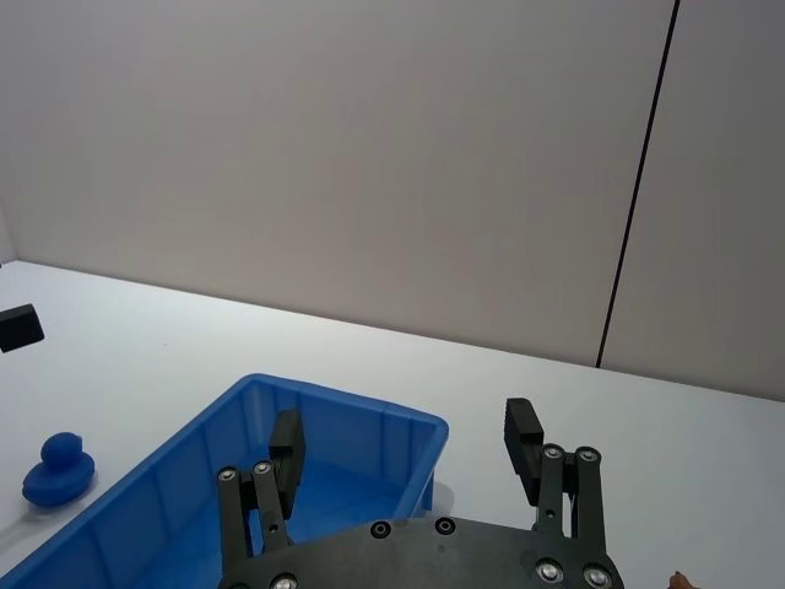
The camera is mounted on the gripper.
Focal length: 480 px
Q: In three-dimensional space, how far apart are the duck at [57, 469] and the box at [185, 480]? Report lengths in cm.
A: 11.4 cm
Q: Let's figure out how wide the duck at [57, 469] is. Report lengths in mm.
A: 41 mm
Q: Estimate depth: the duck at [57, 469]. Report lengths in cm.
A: 36.8 cm
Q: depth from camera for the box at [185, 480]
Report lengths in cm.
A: 34.2 cm
